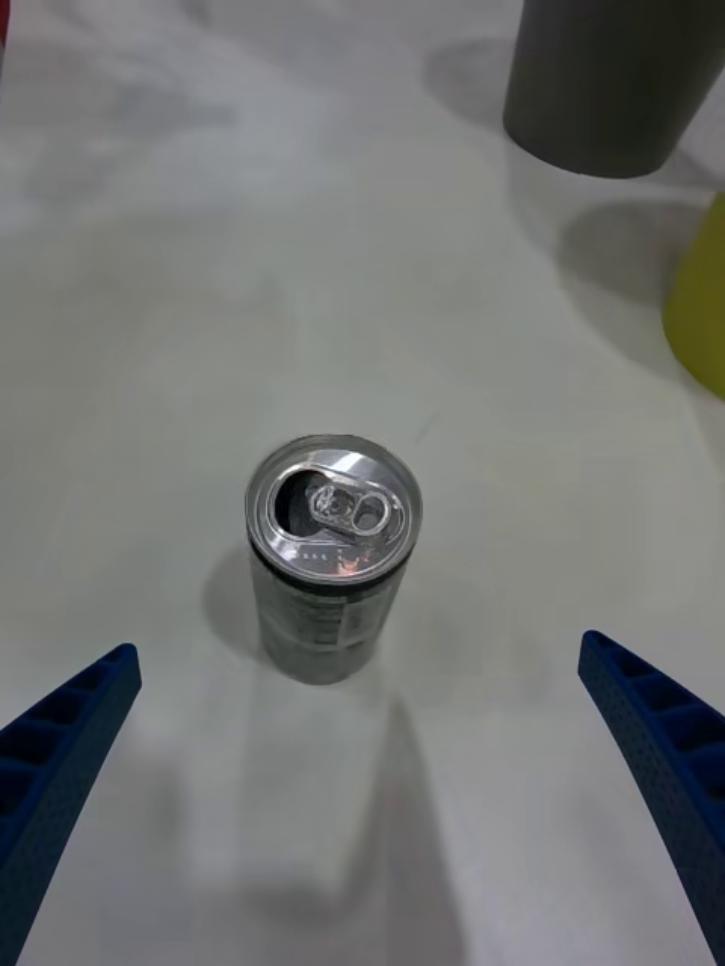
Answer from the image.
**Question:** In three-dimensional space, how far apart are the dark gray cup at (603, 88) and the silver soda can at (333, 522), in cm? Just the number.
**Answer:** 46.0

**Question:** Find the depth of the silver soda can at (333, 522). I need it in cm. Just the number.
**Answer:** 17.1

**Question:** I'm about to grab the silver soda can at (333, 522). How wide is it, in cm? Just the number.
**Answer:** 4.5

